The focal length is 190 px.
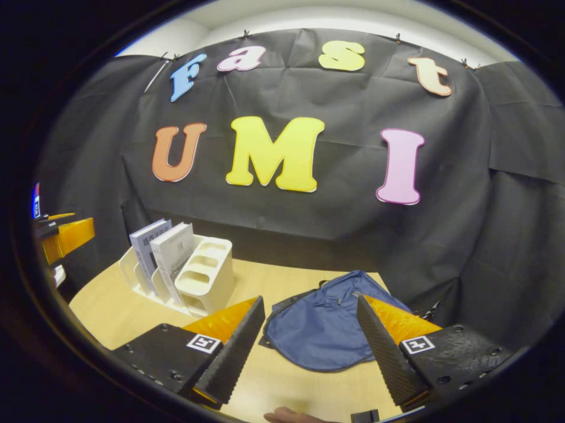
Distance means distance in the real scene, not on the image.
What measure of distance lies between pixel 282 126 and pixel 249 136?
0.13 meters

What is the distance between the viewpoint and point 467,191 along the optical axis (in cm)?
45.6

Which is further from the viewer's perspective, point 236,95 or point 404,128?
point 236,95

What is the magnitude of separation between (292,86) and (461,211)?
0.82 meters

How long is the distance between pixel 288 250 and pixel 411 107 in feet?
2.55

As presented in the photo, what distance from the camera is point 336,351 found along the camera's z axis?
29.5 centimetres

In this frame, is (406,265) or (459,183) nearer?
(459,183)

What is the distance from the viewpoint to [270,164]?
678 millimetres

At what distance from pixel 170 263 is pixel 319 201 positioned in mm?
517

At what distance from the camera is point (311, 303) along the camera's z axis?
0.46m

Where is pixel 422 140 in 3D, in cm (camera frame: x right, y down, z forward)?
(45.8, -29.5, 48.9)

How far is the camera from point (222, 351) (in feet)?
0.19

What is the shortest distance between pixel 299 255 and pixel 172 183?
2.121 feet

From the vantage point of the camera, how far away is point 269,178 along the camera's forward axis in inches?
27.30

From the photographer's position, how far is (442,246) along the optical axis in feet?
1.76

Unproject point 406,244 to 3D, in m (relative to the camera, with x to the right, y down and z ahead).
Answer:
(0.459, 0.132, 0.605)

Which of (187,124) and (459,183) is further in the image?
(187,124)

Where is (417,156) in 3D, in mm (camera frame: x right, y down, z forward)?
(440, -226, 512)

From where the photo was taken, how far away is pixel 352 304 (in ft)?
1.51

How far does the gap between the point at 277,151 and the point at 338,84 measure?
0.37 metres

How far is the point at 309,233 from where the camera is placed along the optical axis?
701 millimetres
